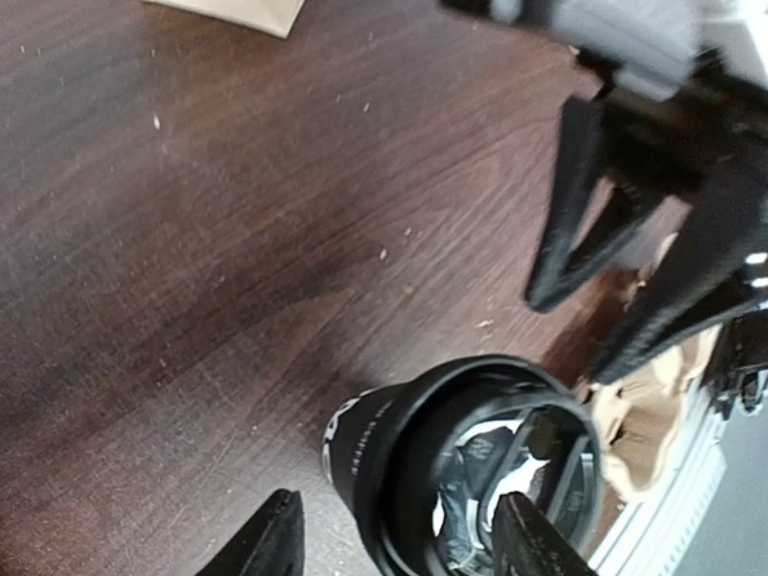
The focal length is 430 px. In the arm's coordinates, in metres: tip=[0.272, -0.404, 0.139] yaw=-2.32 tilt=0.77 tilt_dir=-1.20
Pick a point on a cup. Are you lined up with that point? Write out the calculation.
Cup: pixel (422, 462)
Where the gripper would land if it went straight down: (376, 498)
Error right in the image ≈ 0.010 m
Error up in the image ≈ 0.011 m
Image right, in the arm's axes = (cos(yaw), sin(yaw)) = (cos(-2.32), sin(-2.32)) = (-0.681, -0.732)
Image up, in the arm's axes = (-sin(yaw), cos(yaw)) = (0.732, -0.681)
Move = error right · image right + error up · image up = 0.010 · (-0.681, -0.732) + 0.011 · (0.732, -0.681) = (0.001, -0.015) m
Goal = tip + move = (0.272, -0.404) + (0.001, -0.015) = (0.273, -0.419) m
Distance to move = √(0.001² + (-0.015)²) = 0.015 m
Lined up (within 0.02 m)? 0.015 < 0.02, so yes
